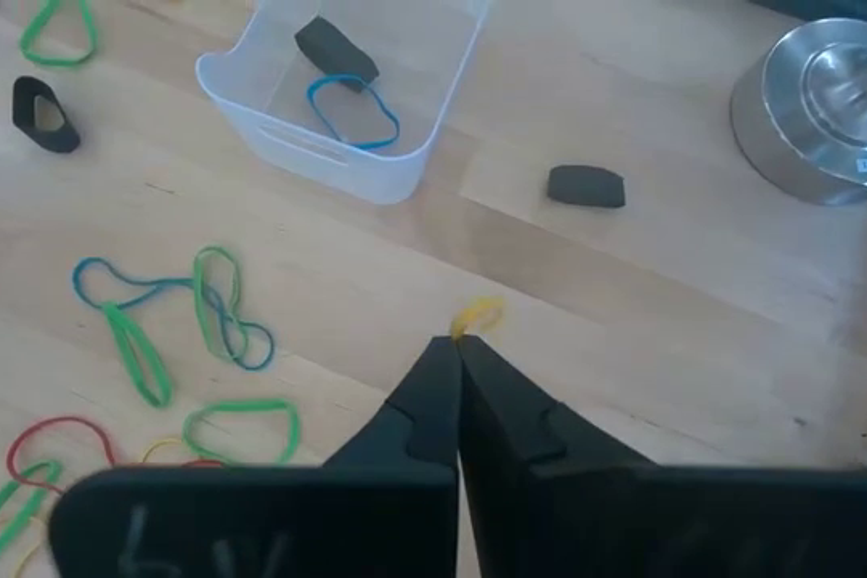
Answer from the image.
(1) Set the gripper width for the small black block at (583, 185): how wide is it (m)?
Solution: It measures about 0.025 metres.
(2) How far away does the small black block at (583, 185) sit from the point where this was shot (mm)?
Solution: Its depth is about 348 millimetres.
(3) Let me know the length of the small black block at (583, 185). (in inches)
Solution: close to 1.9 inches
